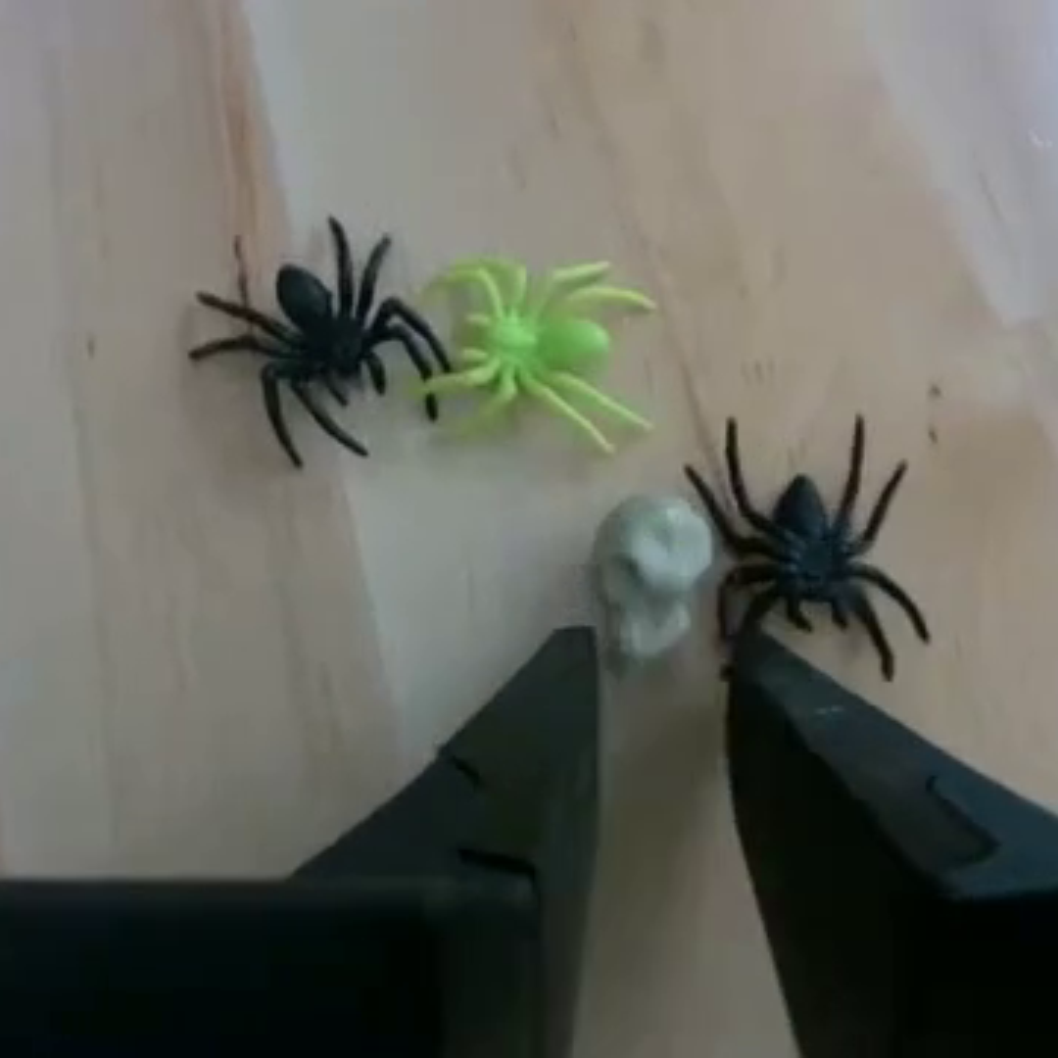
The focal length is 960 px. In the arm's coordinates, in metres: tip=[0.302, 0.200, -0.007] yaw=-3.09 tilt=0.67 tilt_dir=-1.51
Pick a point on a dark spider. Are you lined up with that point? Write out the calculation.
Dark spider: at (803, 553)
Going straight down, the gripper lands at: (684, 695)
Error right in the picture ≈ 0.015 m
Error up in the picture ≈ 0.017 m
Picture right, in the arm's axes = (cos(yaw), sin(yaw)) = (cos(-3.09), sin(-3.09)) = (-0.999, -0.052)
Picture up, in the arm's axes = (-sin(yaw), cos(yaw)) = (0.052, -0.999)
Move = error right · picture right + error up · picture up = 0.015 · (-0.999, -0.052) + 0.017 · (0.052, -0.999) = (-0.014, -0.018) m
New position = tip + move = (0.302, 0.200) + (-0.014, -0.018) = (0.288, 0.182) m
Distance to move = √((-0.014)² + (-0.018)²) = 0.023 m
Lined up (within 0.02 m)? 0.023 ≥ 0.02, so no
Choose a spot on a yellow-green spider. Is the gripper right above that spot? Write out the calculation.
Yellow-green spider: at (527, 339)
Going straight down, the gripper lands at: (684, 695)
Error right in the picture ≈ -0.020 m
Error up in the picture ≈ 0.045 m
Picture right, in the arm's axes = (cos(yaw), sin(yaw)) = (cos(-3.09), sin(-3.09)) = (-0.999, -0.052)
Picture up, in the arm's axes = (-sin(yaw), cos(yaw)) = (0.052, -0.999)
Move = error right · picture right + error up · picture up = -0.020 · (-0.999, -0.052) + 0.045 · (0.052, -0.999) = (0.022, -0.044) m
New position = tip + move = (0.302, 0.200) + (0.022, -0.044) = (0.324, 0.156) m
Distance to move = √(0.022² + (-0.044)²) = 0.049 m
Lined up (within 0.02 m)? 0.049 ≥ 0.02, so no
